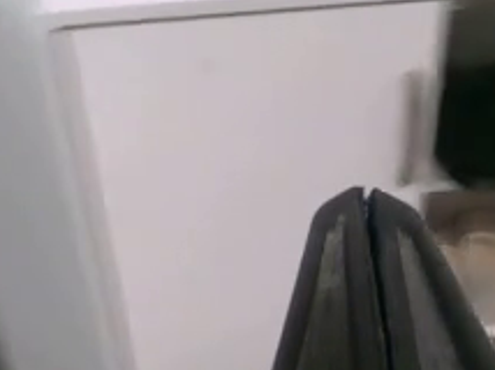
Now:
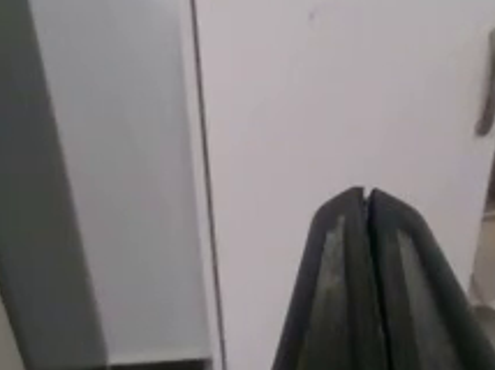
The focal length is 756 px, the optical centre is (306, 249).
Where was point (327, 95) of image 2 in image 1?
[230, 152]
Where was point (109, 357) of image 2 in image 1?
out of view
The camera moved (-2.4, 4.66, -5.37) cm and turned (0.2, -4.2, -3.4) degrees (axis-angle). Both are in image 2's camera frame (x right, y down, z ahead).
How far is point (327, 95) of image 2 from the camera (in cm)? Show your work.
Same point in image 1: (230, 152)
Lens distortion: small
Without the rotation = (230, 152) rotated by (-0.2, 4.2, 3.4) degrees = (291, 152)
Shift in y = 152 − 95 = 57 px
Pixels from centre = 152 − 249 = -97 px
Depth = (focal length × move down − pixels from centre × move ahead) / shift = (756 × 4.66 − (-97) × (-5.37)) / 57 = (3522.96 − 520.89) / 57 = 3002.07 / 57 = 52.7 cm
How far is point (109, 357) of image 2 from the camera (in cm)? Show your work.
Same point in image 1: out of view, so can't triangulate
Depth ≈ 96.9 cm
